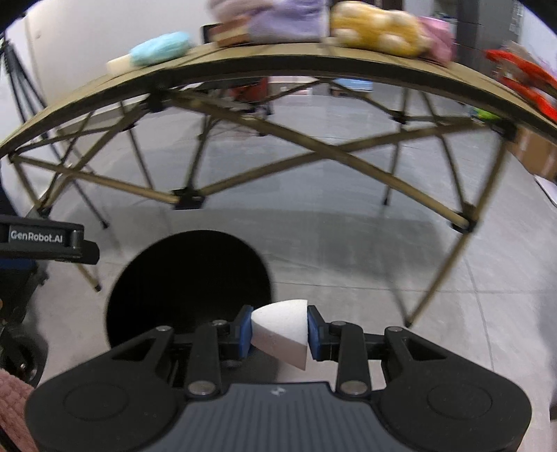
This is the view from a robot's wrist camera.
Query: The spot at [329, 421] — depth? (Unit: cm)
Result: 4.5 cm
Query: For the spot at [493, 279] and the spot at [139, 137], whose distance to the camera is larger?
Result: The spot at [139, 137]
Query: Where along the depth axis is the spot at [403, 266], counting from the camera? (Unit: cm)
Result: 62.2 cm
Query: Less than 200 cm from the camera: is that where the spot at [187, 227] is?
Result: Yes
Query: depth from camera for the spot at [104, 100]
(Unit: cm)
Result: 16.5 cm
